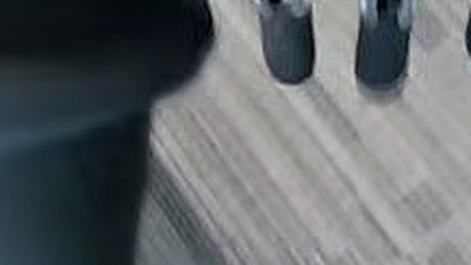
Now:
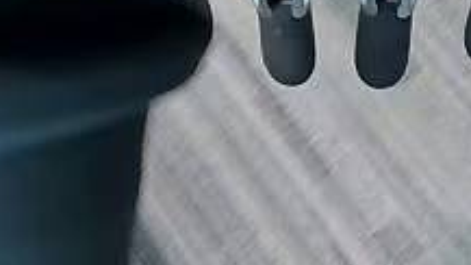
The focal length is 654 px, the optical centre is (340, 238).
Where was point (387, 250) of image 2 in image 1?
[417, 214]
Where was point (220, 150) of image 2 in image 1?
[253, 117]
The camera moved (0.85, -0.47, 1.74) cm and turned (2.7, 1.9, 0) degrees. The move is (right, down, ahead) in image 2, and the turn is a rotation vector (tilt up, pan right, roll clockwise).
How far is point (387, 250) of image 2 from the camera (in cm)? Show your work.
Same point in image 1: (417, 214)
Lens distortion: small
With the camera's turn undone = (417, 214) rotated by (-2.7, -1.9, 0) degrees = (395, 245)
Disparity in x = 395 − 387 = 8 px, too small to triangulate
Depth by eye ≈ 57.2 cm
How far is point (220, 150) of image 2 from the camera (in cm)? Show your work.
Same point in image 1: (253, 117)
Lens distortion: small
With the camera's turn undone = (253, 117) rotated by (-2.7, -1.9, 0) degrees = (232, 148)
Disparity in x = 232 − 220 = 12 px
Pixels from centre = 232 − 340 = -108 px
Depth = (focal length × move right − pixels from centre × move ahead) ÷ disparity = (654 × 0.85 − (-108) × 1.74) ÷ 12 = (555.9 − (-187.92)) ÷ 12 = 743.82 ÷ 12 = 62.0 cm
